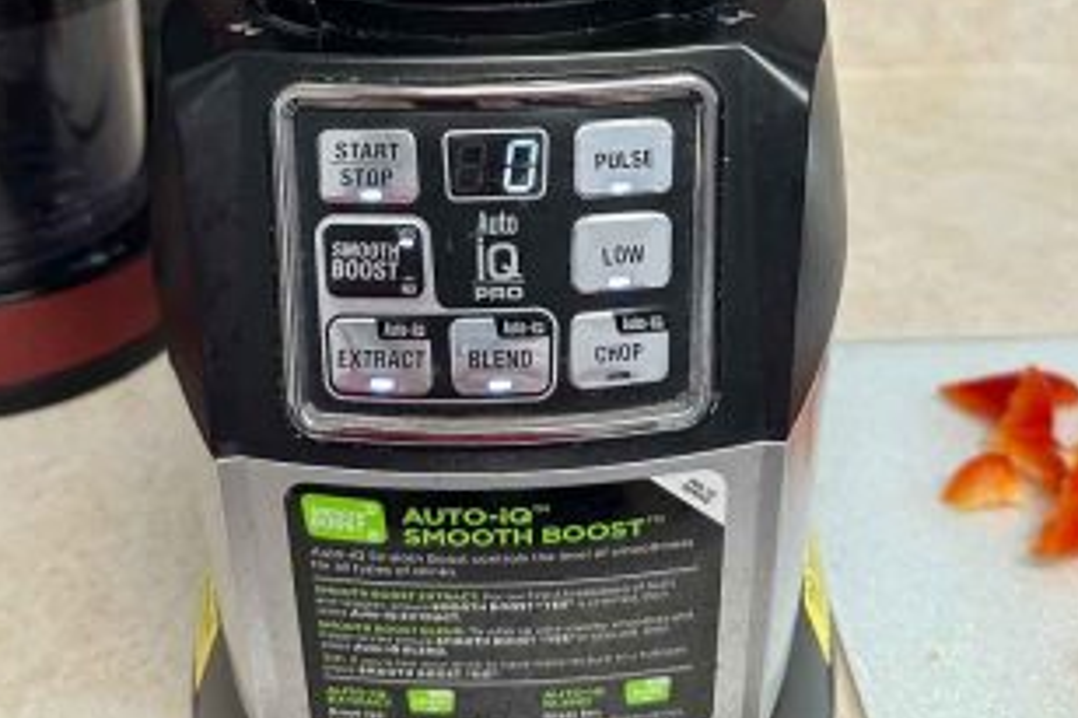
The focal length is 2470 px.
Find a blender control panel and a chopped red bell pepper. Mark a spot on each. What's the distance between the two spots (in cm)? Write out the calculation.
Blender control panel: at (495, 257), depth ≈ 56.0 cm
Chopped red bell pepper: at (1002, 387), depth ≈ 81.8 cm
Difference in the image plane ≈ 17.8 cm
Depth difference = 81.8 - 56.0 = 25.8 cm
Straight-line distance = √(difference in the image plane² + depth difference²) = √(17.8² + 25.8²) = 31.3 cm
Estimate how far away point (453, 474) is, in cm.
57.0
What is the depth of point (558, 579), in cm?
58.7
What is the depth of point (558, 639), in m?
0.59
